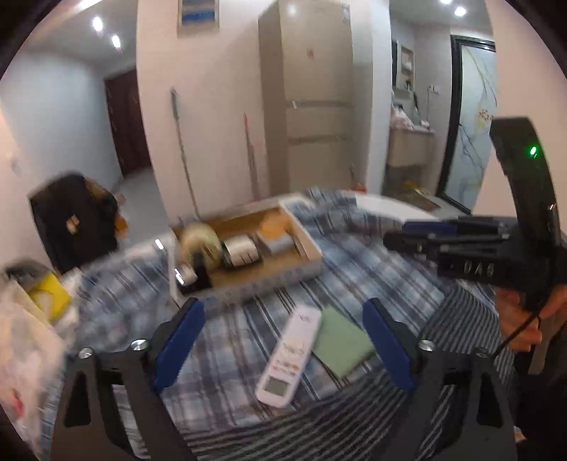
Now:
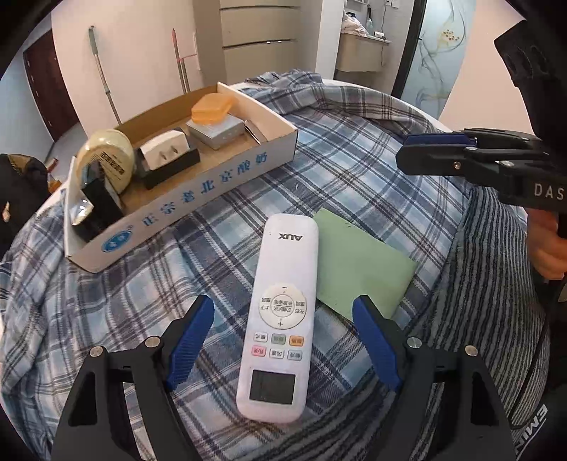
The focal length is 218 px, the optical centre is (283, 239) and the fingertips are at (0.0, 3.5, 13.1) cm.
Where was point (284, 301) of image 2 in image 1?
[293, 348]
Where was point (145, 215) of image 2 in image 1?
[227, 290]
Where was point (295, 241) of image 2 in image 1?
[307, 320]
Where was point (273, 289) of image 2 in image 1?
[289, 341]
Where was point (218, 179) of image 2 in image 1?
[273, 279]
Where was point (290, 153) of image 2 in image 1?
[318, 269]
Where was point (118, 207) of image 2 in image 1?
[210, 282]
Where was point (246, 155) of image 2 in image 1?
[291, 267]
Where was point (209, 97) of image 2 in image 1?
[273, 219]
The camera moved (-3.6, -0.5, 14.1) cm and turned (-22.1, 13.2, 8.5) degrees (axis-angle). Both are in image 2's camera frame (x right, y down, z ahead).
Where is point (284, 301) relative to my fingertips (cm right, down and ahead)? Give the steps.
Match in image 1: (293, 348)
Lens distortion: too large to triangulate
Depth by eye ≈ 13.0 cm
Right of the camera = (x − centre x) × depth ÷ focal length = (284 − 283) × 13.0 ÷ 218 = 0.1 cm
Down from the camera = (y − centre y) × depth ÷ focal length = (301 − 239) × 13.0 ÷ 218 = 3.7 cm
From the fingertips = (right, down, depth) − fingertips = (0.1, 3.7, 13.0) − (0.0, 3.5, 13.1) = (0.1, 0.2, -0.1) cm
Between the fingers? yes
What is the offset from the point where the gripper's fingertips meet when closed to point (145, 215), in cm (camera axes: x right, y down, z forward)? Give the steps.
Match in image 1: (227, 290)
Lens distortion: too large to triangulate
Depth by eye ≈ 14.5 cm
Right of the camera ≈ -10.7 cm
Down from the camera ≈ -1.8 cm
From the fingertips = (right, down, depth) − fingertips = (-10.7, -1.8, 14.5) − (0.0, 3.5, 13.1) = (-10.7, -5.3, 1.4) cm
Between the fingers? no
